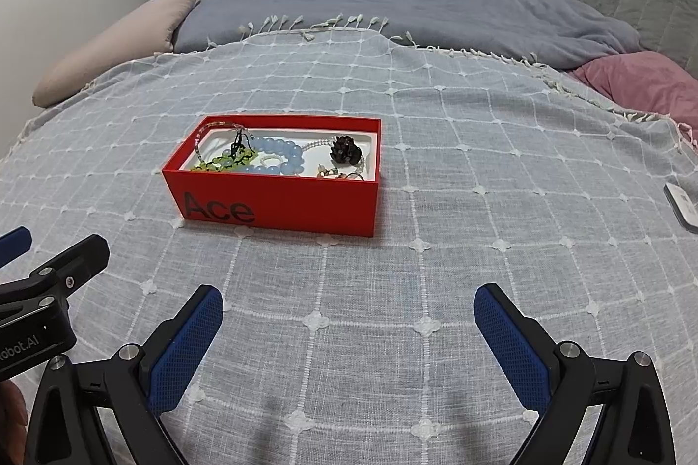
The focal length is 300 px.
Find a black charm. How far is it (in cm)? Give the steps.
Position in the image: (346, 150)
Endpoints: (331, 147), (361, 153)
Size in pixels = √((361 - 331)² + (153 - 147)²) = 31 px
True size ≈ 2.5 cm
Distance = focal length · true size / size in pixels = 300 · 2.5 / 31 = 24.2 cm
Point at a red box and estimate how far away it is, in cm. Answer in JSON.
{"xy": [299, 203], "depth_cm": 22.5}
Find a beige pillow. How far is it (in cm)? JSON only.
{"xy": [144, 33], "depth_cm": 62.9}
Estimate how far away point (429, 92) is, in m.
0.41
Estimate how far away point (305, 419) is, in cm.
14.2
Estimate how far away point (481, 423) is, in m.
0.13
